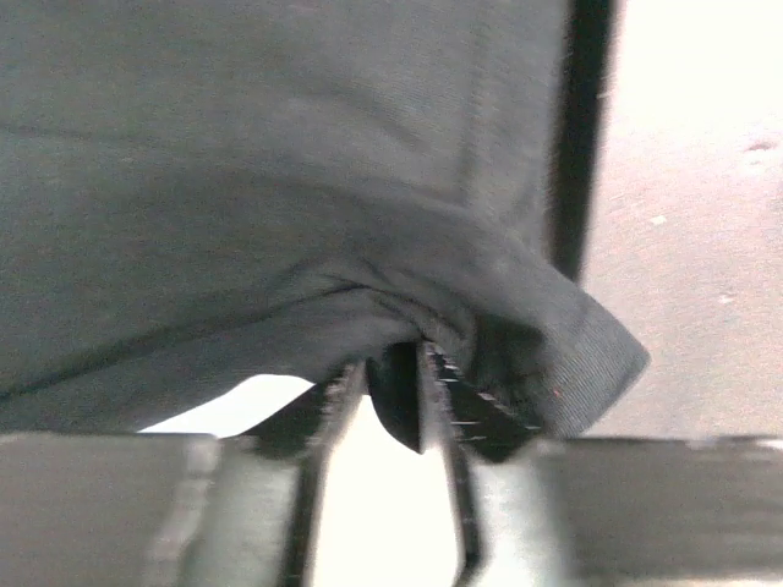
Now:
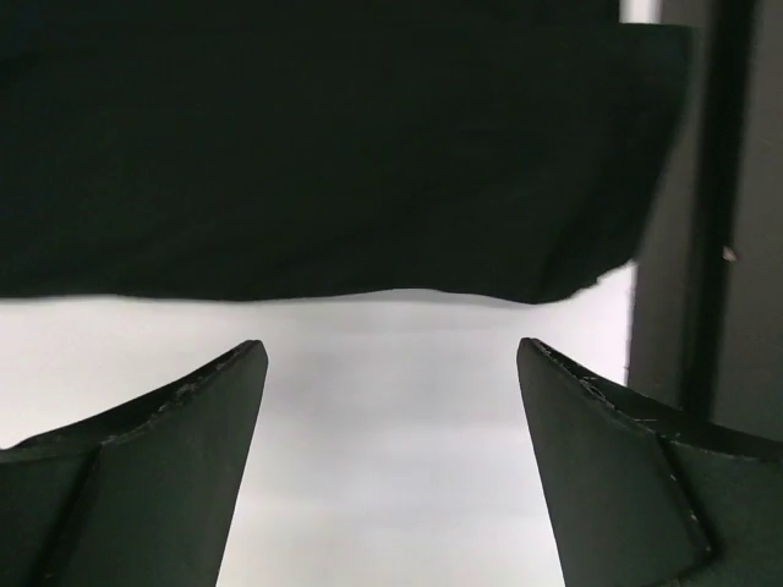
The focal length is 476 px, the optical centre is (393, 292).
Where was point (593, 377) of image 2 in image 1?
on the gripper
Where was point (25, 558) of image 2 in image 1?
on the gripper
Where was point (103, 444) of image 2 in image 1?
on the gripper
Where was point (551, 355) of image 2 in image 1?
on the gripper
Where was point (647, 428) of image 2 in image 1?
on the gripper
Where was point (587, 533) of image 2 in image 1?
on the gripper
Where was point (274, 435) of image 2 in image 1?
out of view
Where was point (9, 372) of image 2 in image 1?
out of view
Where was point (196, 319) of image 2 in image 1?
out of view
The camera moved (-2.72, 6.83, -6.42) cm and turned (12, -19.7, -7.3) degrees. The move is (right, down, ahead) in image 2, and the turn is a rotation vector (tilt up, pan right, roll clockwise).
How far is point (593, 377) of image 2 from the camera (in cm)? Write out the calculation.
In image 1: it moves with the camera, so can't triangulate
Depth by eye ~ 10.9 cm
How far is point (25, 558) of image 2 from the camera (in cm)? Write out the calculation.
In image 1: it moves with the camera, so can't triangulate
Depth by eye ~ 5.8 cm
